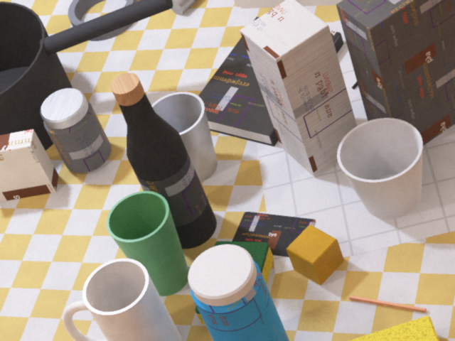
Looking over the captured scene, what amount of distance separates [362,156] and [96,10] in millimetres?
539

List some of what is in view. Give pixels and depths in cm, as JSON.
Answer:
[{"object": "cup", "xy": [382, 160], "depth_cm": 136.5}]

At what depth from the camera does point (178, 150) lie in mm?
1300

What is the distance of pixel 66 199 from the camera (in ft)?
4.905

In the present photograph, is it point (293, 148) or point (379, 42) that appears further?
point (293, 148)

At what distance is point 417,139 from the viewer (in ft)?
4.291

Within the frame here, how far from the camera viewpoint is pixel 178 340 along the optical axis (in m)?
1.291

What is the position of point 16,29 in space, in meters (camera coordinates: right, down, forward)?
(-0.274, -0.184, 1.629)

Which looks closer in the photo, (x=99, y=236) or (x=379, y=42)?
(x=379, y=42)

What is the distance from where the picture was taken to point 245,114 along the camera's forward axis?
4.860ft

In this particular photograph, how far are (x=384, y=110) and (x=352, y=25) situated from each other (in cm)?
11.3

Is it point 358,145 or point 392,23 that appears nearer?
point 392,23

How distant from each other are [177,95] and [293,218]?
0.647ft

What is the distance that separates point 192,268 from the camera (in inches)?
46.07

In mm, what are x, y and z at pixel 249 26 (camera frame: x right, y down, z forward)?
(23, -152, 1324)

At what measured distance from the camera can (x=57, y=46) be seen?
151.8cm

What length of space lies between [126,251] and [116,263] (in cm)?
4.2

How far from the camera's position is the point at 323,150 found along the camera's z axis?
139.1cm
